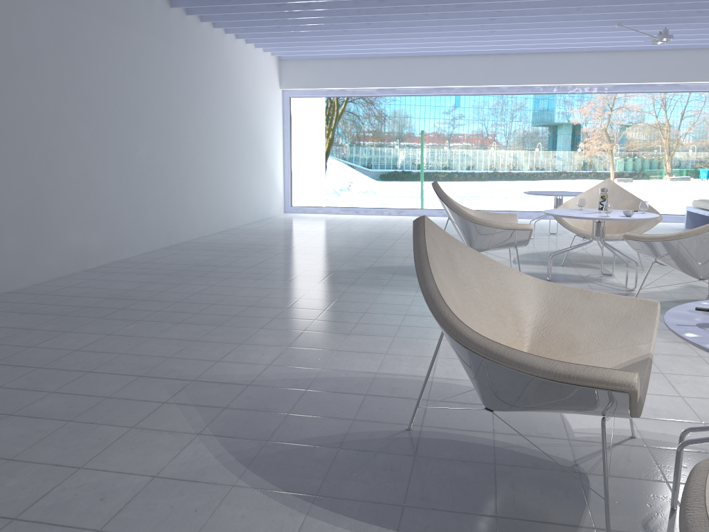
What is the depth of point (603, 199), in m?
4.636
